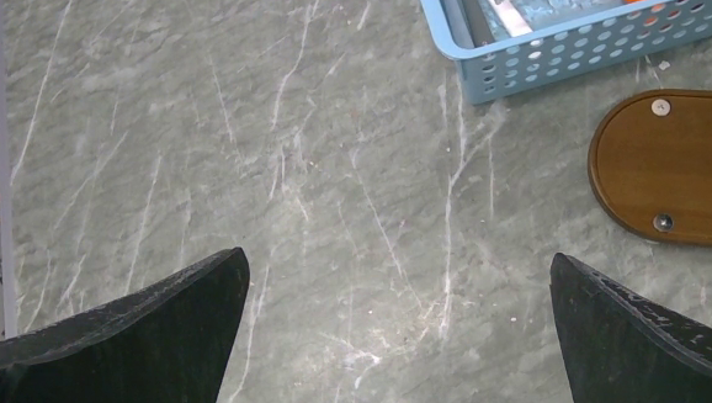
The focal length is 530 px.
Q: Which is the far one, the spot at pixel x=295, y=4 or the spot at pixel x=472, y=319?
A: The spot at pixel x=295, y=4.
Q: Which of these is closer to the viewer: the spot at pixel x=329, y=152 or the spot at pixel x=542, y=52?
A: The spot at pixel x=542, y=52.
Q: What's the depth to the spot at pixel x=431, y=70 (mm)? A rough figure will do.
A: Approx. 398 mm.
